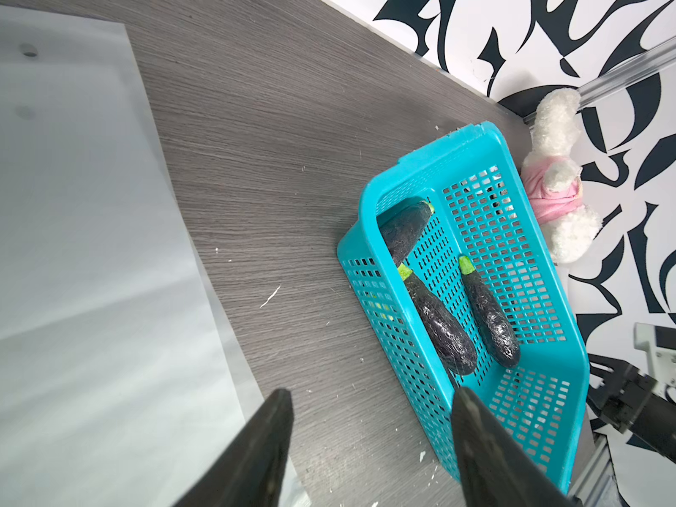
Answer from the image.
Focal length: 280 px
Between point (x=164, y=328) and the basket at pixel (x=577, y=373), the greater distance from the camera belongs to the basket at pixel (x=577, y=373).
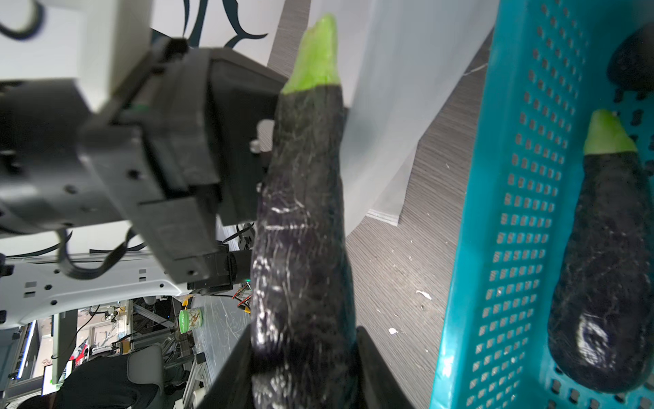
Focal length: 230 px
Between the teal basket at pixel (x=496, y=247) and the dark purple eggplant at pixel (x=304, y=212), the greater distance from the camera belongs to the teal basket.
